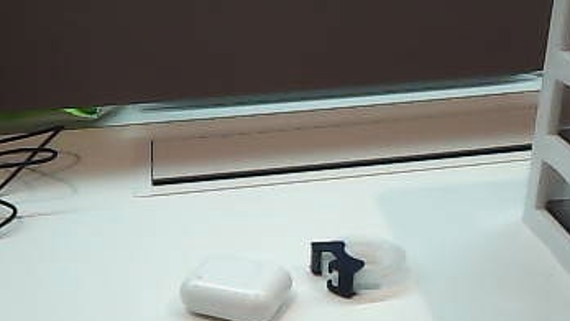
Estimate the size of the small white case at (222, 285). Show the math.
Real span ≈ 5.4 cm
Endpoints: (186, 278), (284, 299)
Span in pixels = √((284 - 186)² + (299 - 278)²) = 100 px
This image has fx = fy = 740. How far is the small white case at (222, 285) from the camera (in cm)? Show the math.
Distance from the camera = focal length · real span / span in pixels = 740 · 5.4 / 100 = 40.0 cm
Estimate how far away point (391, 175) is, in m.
0.56
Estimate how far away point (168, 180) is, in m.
0.56
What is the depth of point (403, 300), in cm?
41.3
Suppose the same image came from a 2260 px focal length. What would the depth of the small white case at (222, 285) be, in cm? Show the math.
Distance from the camera = focal length · real span / span in pixels = 2260 · 5.4 / 100 = 122.0 cm
